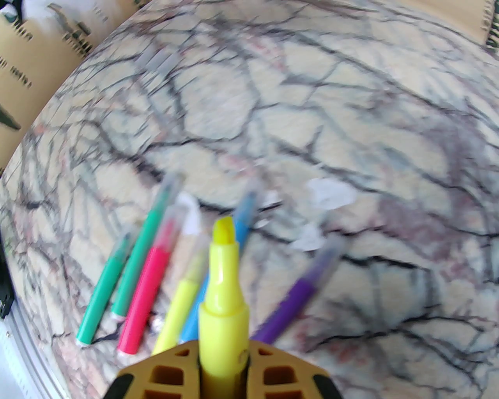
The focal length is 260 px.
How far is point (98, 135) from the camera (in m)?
0.304
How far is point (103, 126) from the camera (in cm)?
30.8
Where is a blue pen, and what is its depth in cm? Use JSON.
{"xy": [243, 215], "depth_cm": 18.4}
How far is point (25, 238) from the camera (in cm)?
29.6
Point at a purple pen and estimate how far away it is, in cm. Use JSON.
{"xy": [324, 263], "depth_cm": 16.1}
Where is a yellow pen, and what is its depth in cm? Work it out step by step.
Location: (224, 312)
Endpoints: (199, 307), (248, 307)
Apparent size = 248 − 199 = 49 px
Real size ≈ 1.3 cm
Depth = focal length × real size / apparent size = 260 × 1.3 / 49 = 6.9 cm
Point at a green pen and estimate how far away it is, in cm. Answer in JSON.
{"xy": [172, 182], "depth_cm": 22.7}
